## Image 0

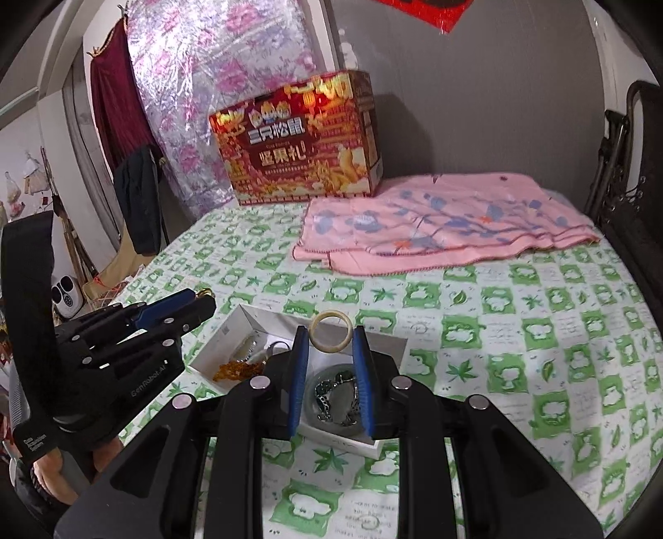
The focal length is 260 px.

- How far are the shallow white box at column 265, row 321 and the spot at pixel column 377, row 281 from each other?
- 14.5 centimeters.
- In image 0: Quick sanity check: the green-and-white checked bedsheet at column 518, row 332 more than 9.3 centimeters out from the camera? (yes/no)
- Yes.
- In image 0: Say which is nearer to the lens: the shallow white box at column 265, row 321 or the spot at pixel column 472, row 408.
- The spot at pixel column 472, row 408.
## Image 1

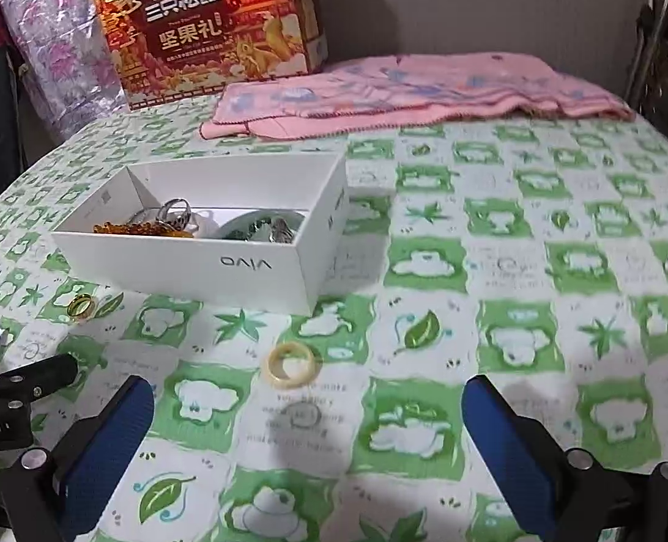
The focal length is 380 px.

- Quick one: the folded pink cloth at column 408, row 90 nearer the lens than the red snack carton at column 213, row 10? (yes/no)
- Yes.
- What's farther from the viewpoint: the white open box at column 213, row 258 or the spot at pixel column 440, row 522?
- The white open box at column 213, row 258.
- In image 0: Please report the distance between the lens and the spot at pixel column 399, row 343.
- 20.0 centimeters.
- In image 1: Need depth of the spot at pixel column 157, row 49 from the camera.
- 54.1 centimeters.
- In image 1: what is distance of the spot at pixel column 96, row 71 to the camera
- 69.0 centimeters.
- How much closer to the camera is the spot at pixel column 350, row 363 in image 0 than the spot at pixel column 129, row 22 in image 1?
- 27.8 centimeters.
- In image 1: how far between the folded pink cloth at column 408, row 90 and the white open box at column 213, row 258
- 35.2 centimeters.
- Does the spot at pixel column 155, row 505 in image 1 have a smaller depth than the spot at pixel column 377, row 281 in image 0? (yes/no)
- Yes.
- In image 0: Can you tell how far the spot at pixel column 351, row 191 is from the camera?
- 54.0 centimeters.
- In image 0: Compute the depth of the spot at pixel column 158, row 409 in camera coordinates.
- 21.1 centimeters.
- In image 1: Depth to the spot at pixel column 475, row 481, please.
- 11.7 centimeters.
